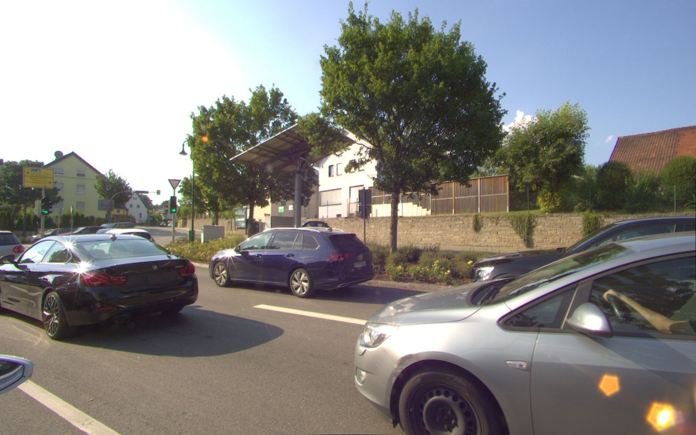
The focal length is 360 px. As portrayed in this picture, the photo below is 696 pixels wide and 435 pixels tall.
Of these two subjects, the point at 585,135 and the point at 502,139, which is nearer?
the point at 502,139

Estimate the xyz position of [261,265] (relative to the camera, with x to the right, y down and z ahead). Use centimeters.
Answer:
(-200, 92, 818)

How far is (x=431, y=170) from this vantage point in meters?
10.6

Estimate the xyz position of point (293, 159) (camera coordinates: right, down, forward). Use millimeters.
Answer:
(-2430, -2753, 15722)

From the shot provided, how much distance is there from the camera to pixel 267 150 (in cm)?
1445

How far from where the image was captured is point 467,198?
86.7 feet

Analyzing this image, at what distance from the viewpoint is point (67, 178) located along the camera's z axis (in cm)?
5847

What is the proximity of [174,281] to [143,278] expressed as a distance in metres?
0.43

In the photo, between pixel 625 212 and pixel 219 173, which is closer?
pixel 219 173

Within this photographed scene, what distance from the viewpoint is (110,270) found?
474 centimetres

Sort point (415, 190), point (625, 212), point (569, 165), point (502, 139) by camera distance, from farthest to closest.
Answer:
point (569, 165) > point (625, 212) > point (415, 190) > point (502, 139)

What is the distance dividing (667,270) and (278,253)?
6996 millimetres

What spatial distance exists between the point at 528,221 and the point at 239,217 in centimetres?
3962

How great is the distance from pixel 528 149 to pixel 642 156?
2219 cm

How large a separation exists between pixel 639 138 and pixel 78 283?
46.5 m

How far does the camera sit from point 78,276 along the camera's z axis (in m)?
4.60

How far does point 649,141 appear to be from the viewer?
114 feet

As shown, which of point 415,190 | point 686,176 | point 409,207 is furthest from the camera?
point 409,207

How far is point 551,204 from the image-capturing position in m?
21.3

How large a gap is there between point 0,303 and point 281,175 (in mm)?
12948

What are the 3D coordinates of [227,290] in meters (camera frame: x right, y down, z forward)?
(-2.92, 1.53, 8.59)

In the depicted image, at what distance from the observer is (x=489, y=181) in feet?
82.5

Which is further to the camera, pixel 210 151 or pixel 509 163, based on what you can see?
pixel 509 163
